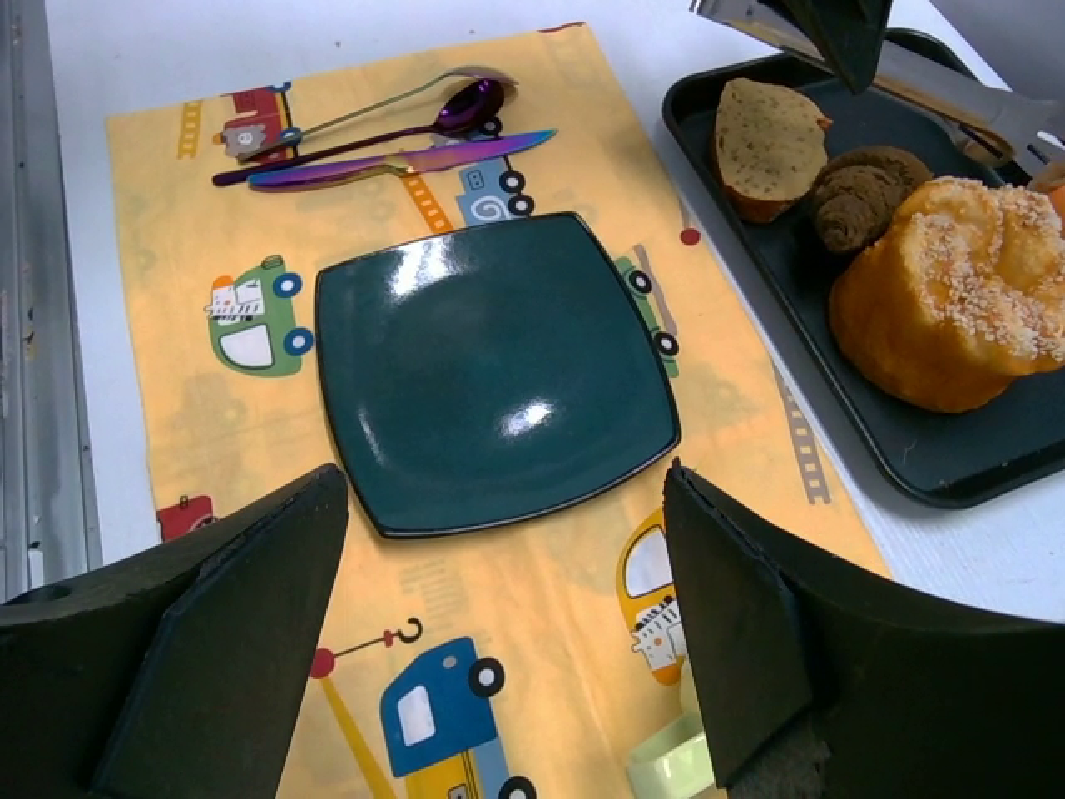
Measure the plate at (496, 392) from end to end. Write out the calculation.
True span: about 18.4 cm
Endpoints: (329, 420), (646, 329)
Span in pixels = sqrt((646 - 329)^2 + (420 - 329)^2) = 330 px
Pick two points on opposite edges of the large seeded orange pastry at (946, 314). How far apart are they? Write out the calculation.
True span: about 13.0 cm
Endpoints: (946, 178), (946, 411)
Span in pixels = 411 - 178 = 233 px
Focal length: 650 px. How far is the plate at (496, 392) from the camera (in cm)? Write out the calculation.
Depth = focal length * true span / span in pixels = 650 * 18.4 / 330 = 36.2 cm
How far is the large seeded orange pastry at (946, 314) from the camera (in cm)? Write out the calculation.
Depth = focal length * true span / span in pixels = 650 * 13.0 / 233 = 36.3 cm
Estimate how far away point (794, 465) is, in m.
0.369
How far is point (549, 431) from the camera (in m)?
0.351
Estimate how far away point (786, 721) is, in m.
0.080
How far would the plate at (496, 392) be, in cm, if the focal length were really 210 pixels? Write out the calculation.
Depth = focal length * true span / span in pixels = 210 * 18.4 / 330 = 11.7 cm
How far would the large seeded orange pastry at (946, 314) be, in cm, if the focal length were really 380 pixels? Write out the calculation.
Depth = focal length * true span / span in pixels = 380 * 13.0 / 233 = 21.2 cm
